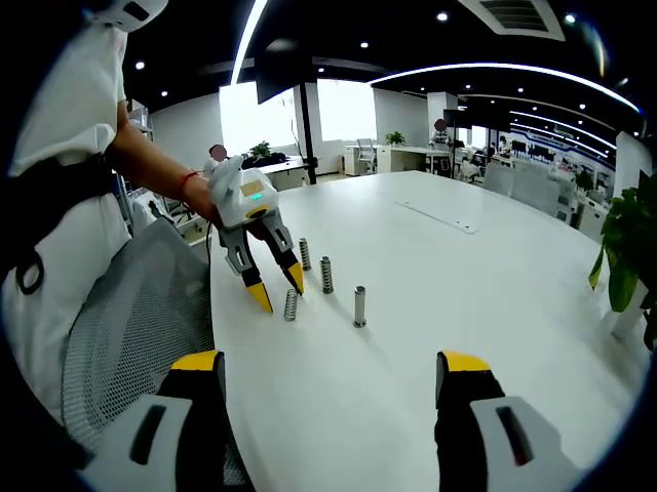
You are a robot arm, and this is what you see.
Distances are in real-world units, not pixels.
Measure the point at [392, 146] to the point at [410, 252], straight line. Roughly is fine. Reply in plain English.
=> Straight-line distance, the point at [392, 146] to the point at [410, 252]: 417 centimetres.
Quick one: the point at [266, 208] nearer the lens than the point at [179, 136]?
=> yes
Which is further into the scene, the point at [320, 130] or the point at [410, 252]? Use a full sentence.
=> Depth comparison of the point at [320, 130] and the point at [410, 252]: the farther is the point at [320, 130].
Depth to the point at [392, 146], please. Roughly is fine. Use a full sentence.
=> The point at [392, 146] sits 382 centimetres from the camera.
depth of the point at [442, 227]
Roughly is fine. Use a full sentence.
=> The distance from the camera to the point at [442, 227] comes out to 50 centimetres.
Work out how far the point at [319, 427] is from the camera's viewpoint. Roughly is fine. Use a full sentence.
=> From where the picture was taken, the point at [319, 427] is about 15 centimetres away.
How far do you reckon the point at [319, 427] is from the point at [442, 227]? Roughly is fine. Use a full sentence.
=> Between the point at [319, 427] and the point at [442, 227], the distance is 51 centimetres.
